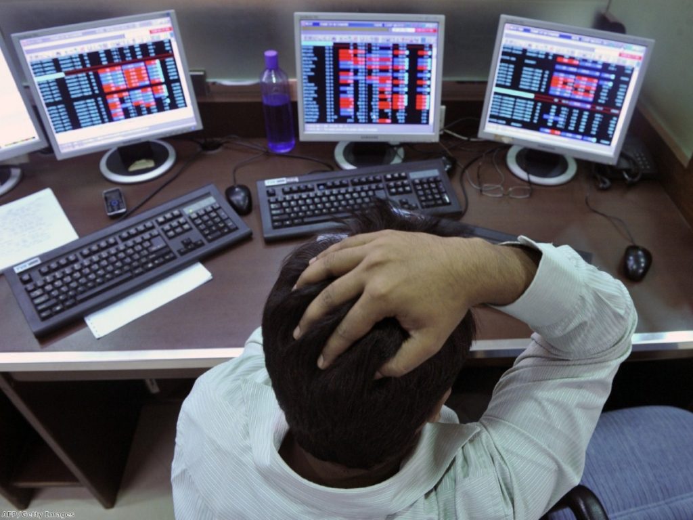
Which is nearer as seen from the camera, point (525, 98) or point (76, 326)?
point (76, 326)

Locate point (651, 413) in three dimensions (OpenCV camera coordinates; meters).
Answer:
(0.70, 0.35, 1.24)

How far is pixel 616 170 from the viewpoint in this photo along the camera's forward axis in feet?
4.92

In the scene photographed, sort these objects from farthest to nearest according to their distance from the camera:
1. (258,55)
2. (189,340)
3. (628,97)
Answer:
(258,55) > (628,97) > (189,340)

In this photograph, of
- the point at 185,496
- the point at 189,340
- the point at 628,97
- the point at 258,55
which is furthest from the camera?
the point at 258,55

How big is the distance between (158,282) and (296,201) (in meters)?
0.40

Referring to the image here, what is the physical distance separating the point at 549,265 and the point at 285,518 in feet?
1.66

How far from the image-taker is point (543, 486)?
0.76 m

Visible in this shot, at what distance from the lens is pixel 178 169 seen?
1.57 meters

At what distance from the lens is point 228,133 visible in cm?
168

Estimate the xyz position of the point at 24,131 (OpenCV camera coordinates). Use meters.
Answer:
(-0.85, -0.34, 1.42)

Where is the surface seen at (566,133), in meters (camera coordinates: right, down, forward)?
(0.59, -0.34, 1.45)

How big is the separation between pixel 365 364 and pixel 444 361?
12 centimetres

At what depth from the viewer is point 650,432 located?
1194mm

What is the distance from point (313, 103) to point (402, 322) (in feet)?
3.32

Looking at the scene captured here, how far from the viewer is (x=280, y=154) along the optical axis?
1.62 meters

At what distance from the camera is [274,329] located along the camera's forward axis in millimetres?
657

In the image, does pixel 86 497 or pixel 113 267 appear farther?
pixel 86 497

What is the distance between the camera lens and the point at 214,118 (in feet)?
5.40

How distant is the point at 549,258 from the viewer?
31.1 inches

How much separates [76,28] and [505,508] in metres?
1.39

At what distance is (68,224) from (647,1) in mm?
1677

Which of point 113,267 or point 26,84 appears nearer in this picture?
point 113,267
